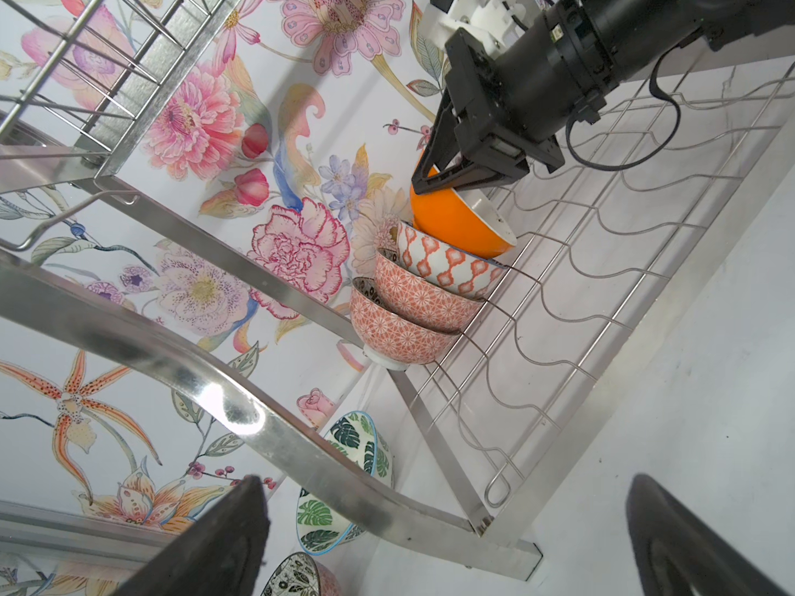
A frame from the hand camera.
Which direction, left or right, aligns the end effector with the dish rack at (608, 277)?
right
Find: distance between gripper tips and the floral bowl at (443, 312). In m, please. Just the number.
0.23
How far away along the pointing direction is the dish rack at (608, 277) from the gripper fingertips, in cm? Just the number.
23
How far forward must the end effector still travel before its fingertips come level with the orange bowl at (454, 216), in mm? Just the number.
226
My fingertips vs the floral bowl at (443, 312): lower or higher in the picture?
lower
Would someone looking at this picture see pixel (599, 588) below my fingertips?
yes
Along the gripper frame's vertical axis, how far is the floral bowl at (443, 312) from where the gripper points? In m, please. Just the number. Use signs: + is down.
0.07
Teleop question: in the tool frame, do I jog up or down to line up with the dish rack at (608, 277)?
down
